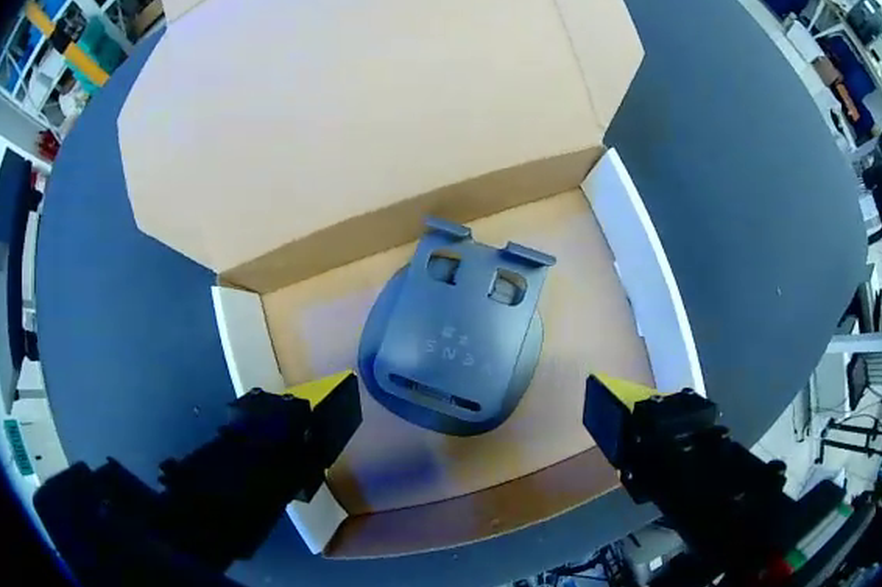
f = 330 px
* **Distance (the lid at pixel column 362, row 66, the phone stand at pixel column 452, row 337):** 11.3 centimetres
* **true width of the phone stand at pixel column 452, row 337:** 8.1 centimetres
